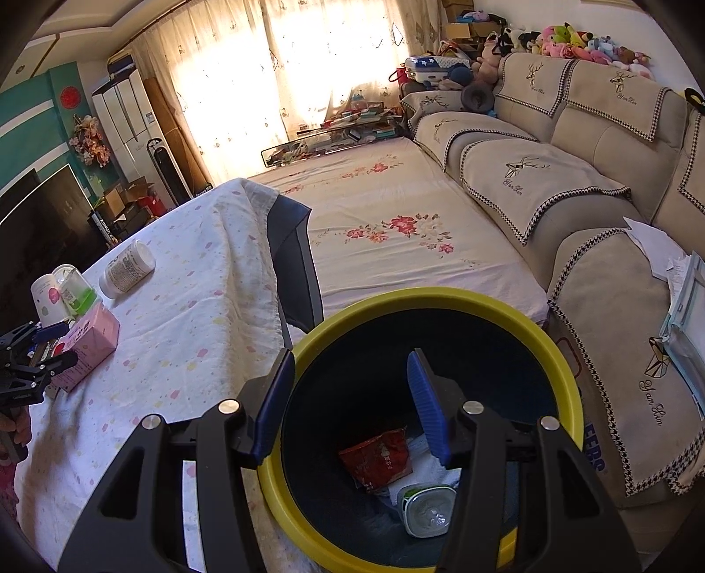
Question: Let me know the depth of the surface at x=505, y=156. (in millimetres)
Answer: 832 millimetres

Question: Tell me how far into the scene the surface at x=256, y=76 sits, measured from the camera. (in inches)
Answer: 73.4 inches

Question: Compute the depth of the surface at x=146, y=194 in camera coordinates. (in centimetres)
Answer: 177.4 centimetres

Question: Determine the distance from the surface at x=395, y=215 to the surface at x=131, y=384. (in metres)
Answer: 1.177 metres

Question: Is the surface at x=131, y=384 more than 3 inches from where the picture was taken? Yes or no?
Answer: yes

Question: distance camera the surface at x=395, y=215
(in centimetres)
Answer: 119.3 centimetres

